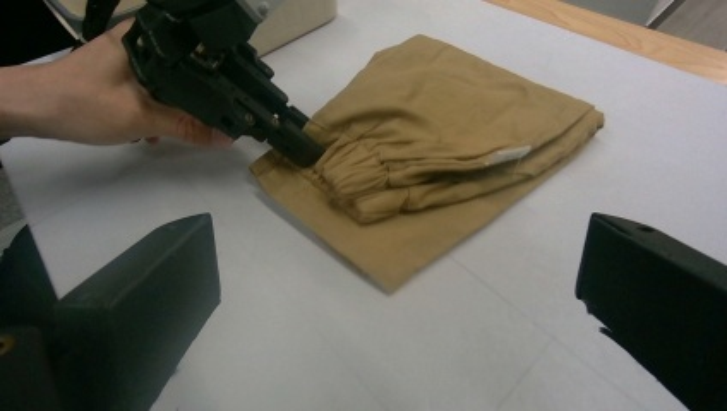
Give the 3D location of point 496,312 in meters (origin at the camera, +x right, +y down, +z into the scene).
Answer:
(0.077, 0.061, 0.213)

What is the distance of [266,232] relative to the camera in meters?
0.258

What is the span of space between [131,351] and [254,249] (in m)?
0.192

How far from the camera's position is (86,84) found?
21.8 cm

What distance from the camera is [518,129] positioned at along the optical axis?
0.903ft

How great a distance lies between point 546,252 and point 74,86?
0.991ft

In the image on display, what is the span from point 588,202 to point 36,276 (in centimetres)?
37.8

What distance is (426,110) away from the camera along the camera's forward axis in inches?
10.91

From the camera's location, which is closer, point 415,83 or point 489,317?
point 489,317

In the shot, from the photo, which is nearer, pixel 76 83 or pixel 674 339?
pixel 674 339

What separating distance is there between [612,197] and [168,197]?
322mm

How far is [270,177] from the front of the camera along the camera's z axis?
10.93 inches

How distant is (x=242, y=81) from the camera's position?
246mm

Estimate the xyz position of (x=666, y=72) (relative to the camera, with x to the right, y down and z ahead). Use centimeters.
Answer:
(27.5, -12.1, 33.4)

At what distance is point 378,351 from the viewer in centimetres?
20.5

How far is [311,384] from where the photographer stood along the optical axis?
0.646ft

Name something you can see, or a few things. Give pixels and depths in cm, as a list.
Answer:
- garment (444, 146): 25.2 cm

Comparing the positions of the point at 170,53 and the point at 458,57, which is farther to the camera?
the point at 458,57
